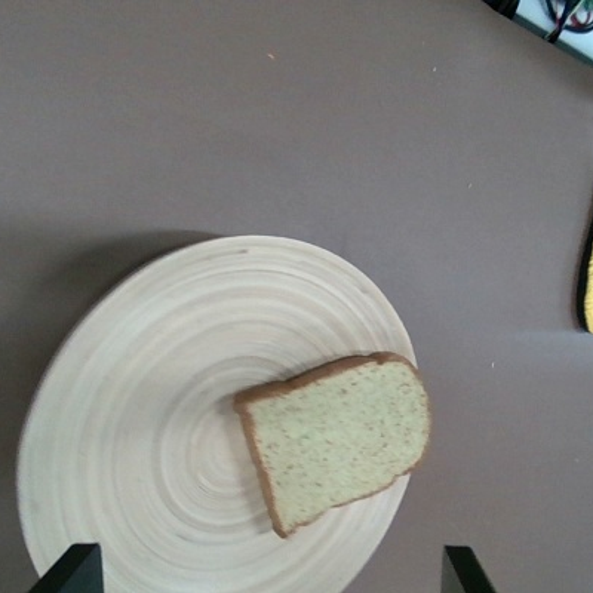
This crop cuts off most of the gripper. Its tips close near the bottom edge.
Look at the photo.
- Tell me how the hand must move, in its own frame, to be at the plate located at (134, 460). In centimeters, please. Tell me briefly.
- You'd move 10.4 centimetres left, 2.0 centimetres down and 21.0 centimetres forward.
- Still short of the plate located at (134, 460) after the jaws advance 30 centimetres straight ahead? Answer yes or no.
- no
